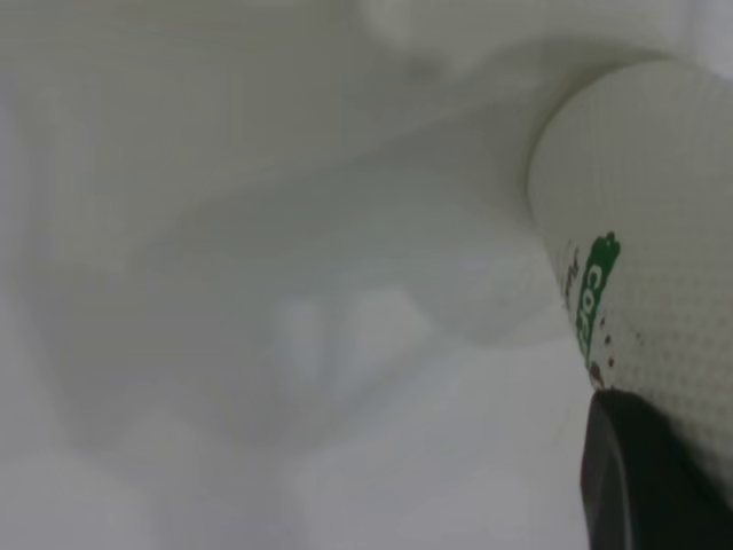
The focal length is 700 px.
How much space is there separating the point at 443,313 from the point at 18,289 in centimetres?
12.4

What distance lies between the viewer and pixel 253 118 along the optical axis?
18.5cm

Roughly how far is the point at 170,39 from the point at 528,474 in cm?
19.6

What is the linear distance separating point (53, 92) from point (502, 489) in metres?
0.203

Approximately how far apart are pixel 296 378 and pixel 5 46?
0.399ft

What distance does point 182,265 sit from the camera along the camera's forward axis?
20.0 centimetres

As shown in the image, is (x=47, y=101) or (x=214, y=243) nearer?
(x=47, y=101)

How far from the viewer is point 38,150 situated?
0.178 m

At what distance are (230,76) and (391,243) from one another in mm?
66

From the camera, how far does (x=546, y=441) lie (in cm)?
26.3

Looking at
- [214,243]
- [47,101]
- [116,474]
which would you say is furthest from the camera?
[116,474]

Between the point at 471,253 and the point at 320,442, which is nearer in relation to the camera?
the point at 471,253

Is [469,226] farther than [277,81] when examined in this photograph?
Yes

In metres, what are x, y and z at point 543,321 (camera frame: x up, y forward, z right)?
(-0.013, 0.237, 0.057)

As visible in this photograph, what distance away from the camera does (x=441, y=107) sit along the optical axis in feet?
0.640

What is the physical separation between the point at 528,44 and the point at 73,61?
11.7 cm

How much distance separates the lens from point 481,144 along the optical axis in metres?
0.203

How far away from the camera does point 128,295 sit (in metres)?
0.200

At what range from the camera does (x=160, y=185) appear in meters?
0.188

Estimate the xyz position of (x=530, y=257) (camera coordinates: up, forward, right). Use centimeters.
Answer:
(0.8, 22.4, 5.0)

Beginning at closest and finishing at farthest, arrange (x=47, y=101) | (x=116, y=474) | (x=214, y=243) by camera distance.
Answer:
(x=47, y=101), (x=214, y=243), (x=116, y=474)

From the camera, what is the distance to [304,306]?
214 millimetres

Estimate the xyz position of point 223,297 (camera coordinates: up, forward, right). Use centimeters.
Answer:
(-0.4, 20.7, -4.4)
